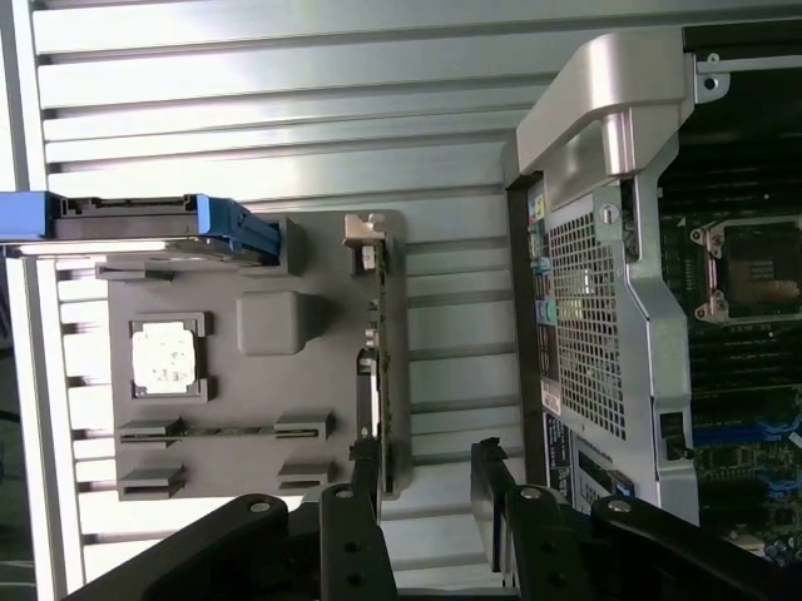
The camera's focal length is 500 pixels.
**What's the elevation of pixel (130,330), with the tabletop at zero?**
about 2.2cm

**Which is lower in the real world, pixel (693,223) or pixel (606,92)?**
pixel (693,223)

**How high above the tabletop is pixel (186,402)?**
about 1.9cm

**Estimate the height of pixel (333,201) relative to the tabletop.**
about 0.0cm

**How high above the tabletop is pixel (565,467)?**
about 1.5cm

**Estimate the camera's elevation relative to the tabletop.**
about 36.7cm

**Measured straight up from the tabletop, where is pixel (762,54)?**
about 16.4cm

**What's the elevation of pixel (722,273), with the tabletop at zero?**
about 1.6cm

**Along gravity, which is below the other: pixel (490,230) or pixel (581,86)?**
pixel (490,230)

